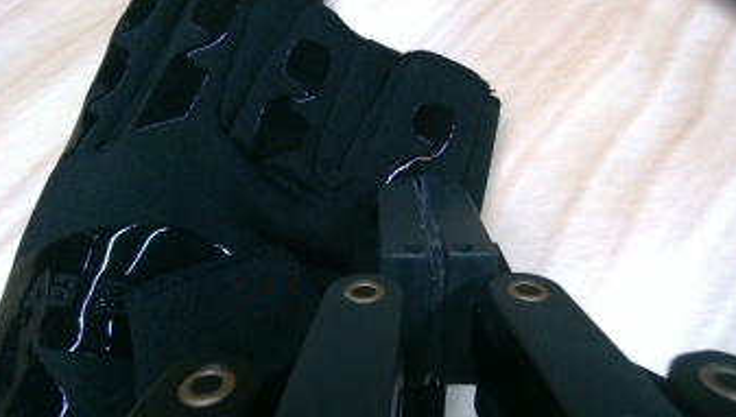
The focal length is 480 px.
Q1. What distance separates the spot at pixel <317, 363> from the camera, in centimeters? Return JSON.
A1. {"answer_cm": 6.0}

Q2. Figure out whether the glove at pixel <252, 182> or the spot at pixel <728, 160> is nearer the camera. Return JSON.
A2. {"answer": "glove at pixel <252, 182>"}

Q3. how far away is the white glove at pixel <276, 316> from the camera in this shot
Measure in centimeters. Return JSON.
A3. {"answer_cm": null}

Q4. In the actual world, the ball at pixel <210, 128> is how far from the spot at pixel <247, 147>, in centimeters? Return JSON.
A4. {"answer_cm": null}

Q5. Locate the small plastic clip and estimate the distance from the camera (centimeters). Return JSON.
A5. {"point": null, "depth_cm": null}

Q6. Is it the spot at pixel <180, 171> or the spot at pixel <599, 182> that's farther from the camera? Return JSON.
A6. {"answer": "spot at pixel <599, 182>"}

